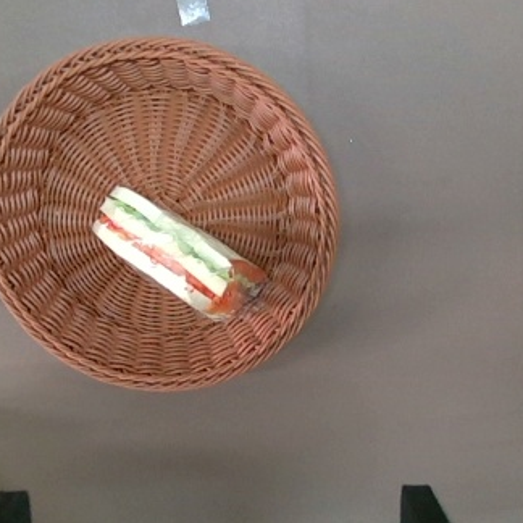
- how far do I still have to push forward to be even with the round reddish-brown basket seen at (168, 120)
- Roughly 39.6 centimeters.
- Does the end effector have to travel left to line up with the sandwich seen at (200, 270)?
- Yes.
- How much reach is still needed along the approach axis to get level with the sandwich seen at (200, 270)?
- 30.6 centimeters from the fingertips.
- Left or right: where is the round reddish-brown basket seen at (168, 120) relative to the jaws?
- Left, judging by the image.
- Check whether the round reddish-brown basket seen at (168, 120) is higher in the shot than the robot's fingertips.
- Yes.
